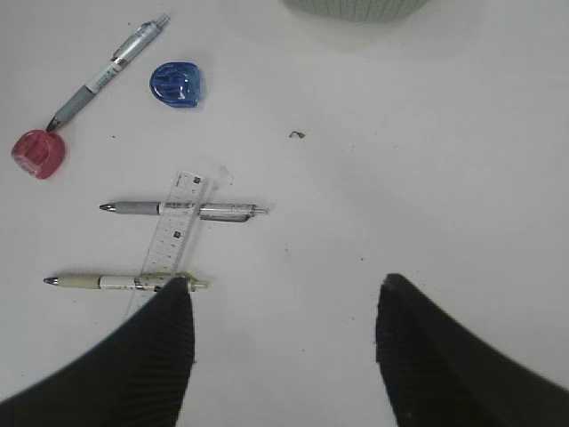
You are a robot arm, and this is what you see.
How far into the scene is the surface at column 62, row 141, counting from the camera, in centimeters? Approximately 40.5 centimeters.
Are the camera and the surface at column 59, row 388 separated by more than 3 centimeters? yes
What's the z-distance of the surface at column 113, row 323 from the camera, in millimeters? Roughly 397 millimeters.
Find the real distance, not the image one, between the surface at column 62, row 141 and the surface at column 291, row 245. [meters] Around 0.231 meters, point to point.
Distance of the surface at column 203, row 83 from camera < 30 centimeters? no
